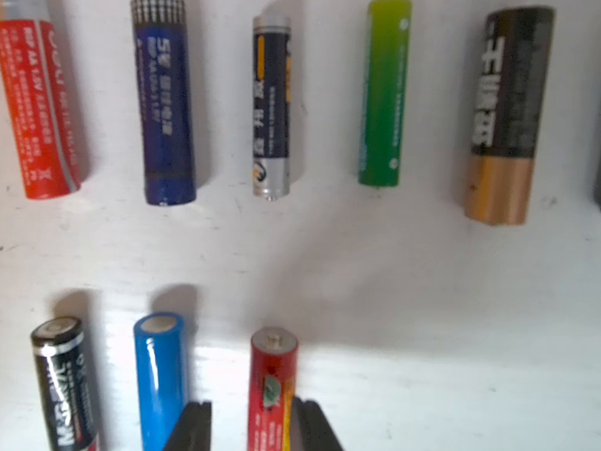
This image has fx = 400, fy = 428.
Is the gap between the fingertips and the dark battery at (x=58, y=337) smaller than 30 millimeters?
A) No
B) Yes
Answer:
A
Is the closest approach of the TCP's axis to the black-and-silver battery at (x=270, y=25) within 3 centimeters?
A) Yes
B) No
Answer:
B
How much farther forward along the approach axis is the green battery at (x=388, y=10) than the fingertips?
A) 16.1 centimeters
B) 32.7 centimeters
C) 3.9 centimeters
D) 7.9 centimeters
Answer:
C
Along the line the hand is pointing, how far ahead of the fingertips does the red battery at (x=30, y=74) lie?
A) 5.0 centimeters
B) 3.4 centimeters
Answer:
B
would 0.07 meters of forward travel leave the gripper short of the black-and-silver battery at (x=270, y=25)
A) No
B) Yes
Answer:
A
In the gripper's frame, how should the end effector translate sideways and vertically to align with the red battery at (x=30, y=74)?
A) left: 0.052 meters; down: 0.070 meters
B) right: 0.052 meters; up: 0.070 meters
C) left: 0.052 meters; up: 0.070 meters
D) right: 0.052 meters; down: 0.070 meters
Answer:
C
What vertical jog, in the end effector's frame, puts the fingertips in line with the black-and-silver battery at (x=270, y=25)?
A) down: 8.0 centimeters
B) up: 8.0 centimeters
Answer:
B
